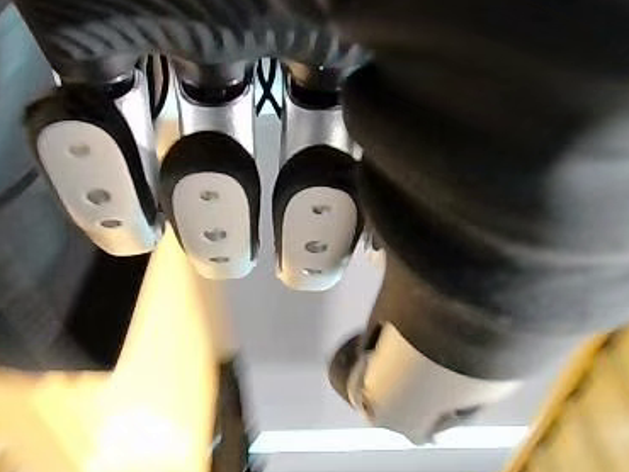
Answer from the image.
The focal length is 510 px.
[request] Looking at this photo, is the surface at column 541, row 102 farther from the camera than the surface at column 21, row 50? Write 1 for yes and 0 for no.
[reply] 0
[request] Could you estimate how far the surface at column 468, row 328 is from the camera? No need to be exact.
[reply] 3 in
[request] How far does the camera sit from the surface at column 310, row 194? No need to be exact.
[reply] 4 in
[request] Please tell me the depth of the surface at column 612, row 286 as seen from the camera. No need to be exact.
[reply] 3 in
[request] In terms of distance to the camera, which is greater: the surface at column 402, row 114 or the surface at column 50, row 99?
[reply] the surface at column 50, row 99
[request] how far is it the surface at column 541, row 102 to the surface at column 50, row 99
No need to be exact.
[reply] 3 in
